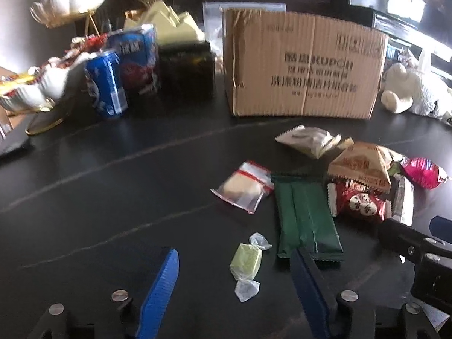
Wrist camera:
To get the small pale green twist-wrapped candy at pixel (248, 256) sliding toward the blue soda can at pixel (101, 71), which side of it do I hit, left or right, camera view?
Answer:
Right.
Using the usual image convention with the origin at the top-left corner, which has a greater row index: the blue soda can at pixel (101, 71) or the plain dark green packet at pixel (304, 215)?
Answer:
The plain dark green packet.
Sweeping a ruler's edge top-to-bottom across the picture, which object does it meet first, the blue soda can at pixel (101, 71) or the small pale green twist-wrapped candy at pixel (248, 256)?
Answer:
The blue soda can.
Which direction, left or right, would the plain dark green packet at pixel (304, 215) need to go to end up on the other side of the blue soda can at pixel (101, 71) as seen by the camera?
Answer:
Left.
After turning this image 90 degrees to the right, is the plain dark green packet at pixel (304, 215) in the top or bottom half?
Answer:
Bottom.
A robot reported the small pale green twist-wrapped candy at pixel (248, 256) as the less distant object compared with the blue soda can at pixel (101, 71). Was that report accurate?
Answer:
Yes.
